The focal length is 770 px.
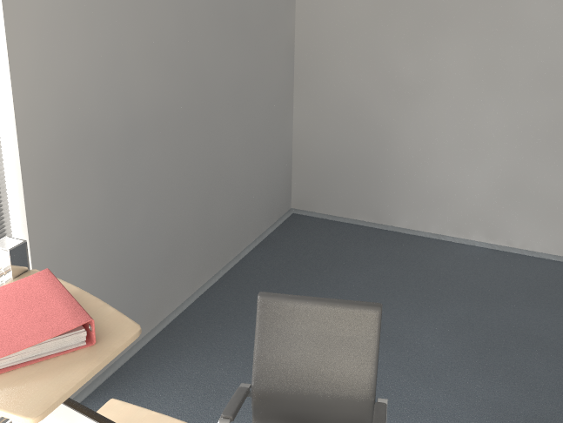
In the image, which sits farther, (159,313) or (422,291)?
(422,291)

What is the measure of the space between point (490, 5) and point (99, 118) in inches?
116

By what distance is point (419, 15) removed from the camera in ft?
18.2

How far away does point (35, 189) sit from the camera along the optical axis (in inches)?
138

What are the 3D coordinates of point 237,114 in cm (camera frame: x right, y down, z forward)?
(-30, -67, 529)

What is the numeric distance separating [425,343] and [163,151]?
6.35 ft

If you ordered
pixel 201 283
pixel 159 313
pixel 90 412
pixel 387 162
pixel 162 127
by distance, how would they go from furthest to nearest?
pixel 387 162
pixel 201 283
pixel 159 313
pixel 162 127
pixel 90 412

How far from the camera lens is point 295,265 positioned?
5.61 meters

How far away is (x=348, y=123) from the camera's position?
19.9 feet

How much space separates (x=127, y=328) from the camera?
196cm

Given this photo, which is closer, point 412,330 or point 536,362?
point 536,362

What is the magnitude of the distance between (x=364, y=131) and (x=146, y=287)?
7.61ft

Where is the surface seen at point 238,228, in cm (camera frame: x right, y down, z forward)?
(-31, 12, 563)

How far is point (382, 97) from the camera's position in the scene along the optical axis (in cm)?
587

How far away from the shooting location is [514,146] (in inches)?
220

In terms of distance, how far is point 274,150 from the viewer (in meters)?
6.00

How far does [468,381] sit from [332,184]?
2.41 metres

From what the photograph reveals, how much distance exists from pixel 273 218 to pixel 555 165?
2.19m

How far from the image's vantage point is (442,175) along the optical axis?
5896 mm

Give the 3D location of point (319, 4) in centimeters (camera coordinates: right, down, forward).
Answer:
(29, -157, 582)

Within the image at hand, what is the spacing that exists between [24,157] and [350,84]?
3113 millimetres

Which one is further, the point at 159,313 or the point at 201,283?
the point at 201,283

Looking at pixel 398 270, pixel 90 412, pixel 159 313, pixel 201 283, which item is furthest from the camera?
pixel 398 270
